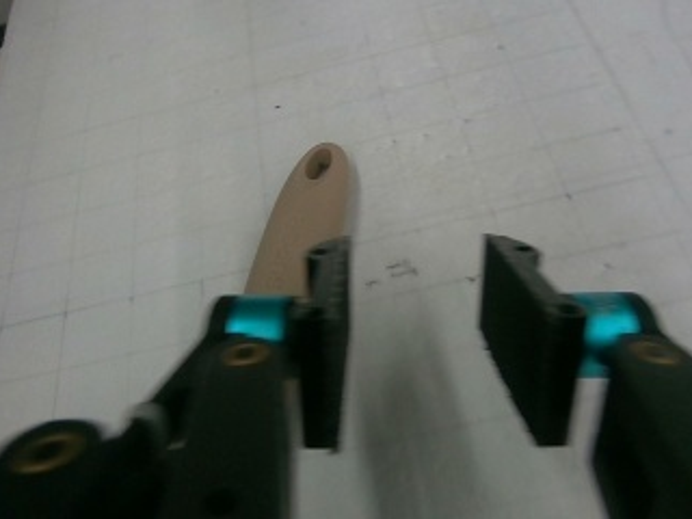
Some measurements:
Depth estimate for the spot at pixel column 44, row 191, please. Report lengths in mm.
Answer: 183 mm
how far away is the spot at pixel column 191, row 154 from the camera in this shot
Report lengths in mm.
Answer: 175 mm
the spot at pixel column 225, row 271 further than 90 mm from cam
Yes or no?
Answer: yes
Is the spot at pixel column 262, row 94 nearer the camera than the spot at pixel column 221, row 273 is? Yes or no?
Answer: no
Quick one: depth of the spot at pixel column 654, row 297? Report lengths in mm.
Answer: 120 mm
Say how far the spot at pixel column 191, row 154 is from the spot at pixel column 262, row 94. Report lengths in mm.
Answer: 36 mm
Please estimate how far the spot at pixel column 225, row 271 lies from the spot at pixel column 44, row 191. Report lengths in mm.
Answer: 88 mm
